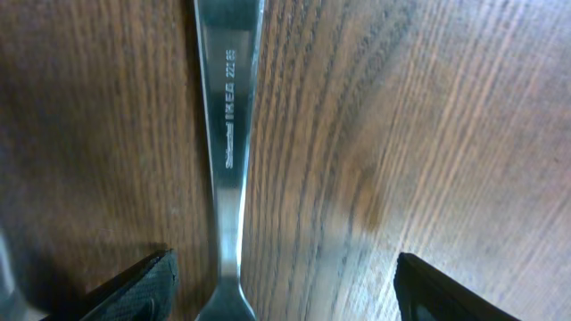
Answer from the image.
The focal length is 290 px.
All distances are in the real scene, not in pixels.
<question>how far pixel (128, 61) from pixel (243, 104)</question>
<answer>Best guess: 3 cm.</answer>
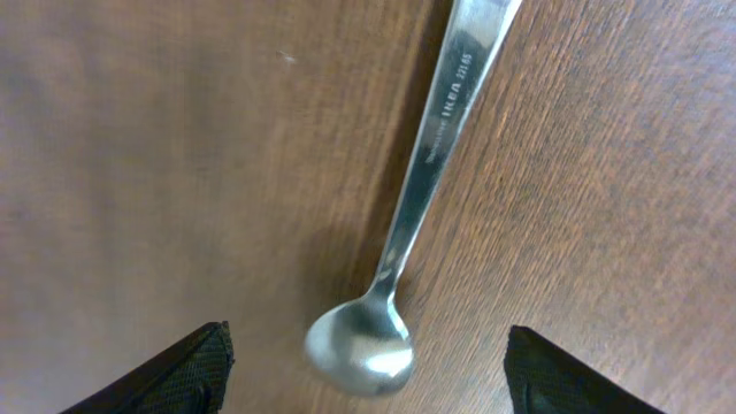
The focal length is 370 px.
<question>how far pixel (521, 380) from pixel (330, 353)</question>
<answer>Best guess: 8 cm.</answer>
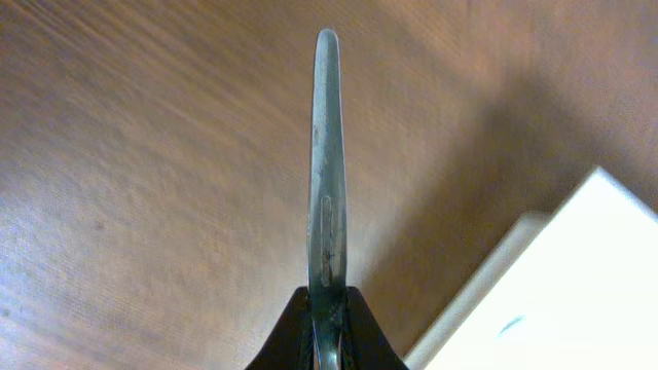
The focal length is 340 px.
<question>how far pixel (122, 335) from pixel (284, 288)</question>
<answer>Best guess: 10 cm.</answer>
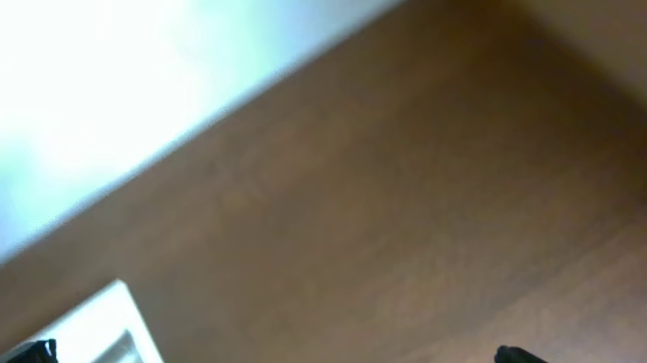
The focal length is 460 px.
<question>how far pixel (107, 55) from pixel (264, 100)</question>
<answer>Best guess: 24 cm.</answer>
